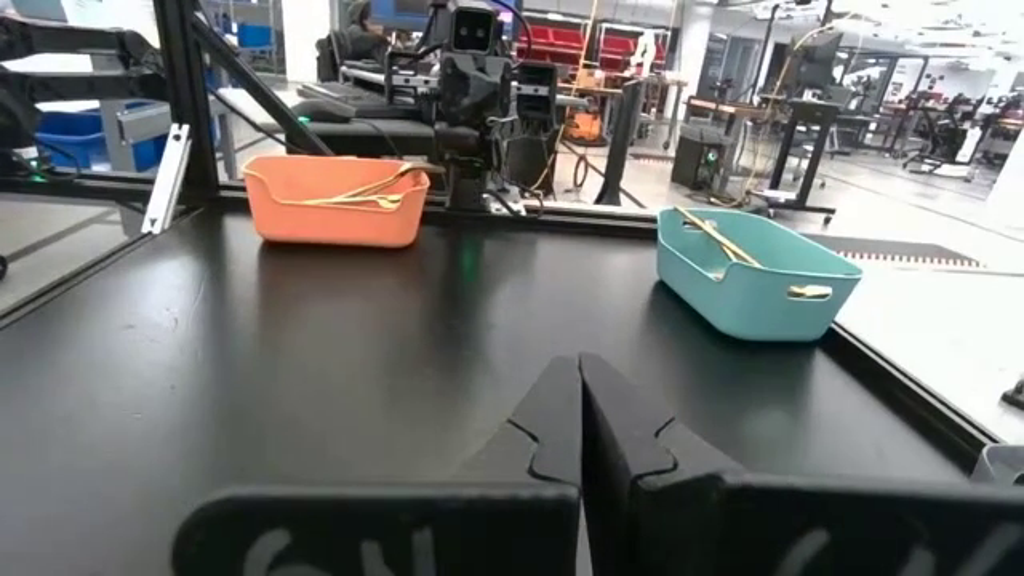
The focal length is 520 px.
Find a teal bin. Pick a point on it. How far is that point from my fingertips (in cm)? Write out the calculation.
Where the fingertips would meet: pixel (570, 378), depth ≈ 10.9 cm
Teal bin: pixel (738, 293), depth ≈ 50.0 cm
Forward = object depth − fingertip depth = 50.0 − 10.9 = 39.1 cm
Right of the fingertips ≈ 20.0 cm
Down from the fingertips ≈ -1.5 cm
Straight-line distance = √(forward² + right² + down²) = √(39.1² + 20.0² + (-1.5)²) = 43.9 cm
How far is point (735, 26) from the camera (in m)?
4.456
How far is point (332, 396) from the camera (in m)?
0.359
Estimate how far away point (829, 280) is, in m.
0.486
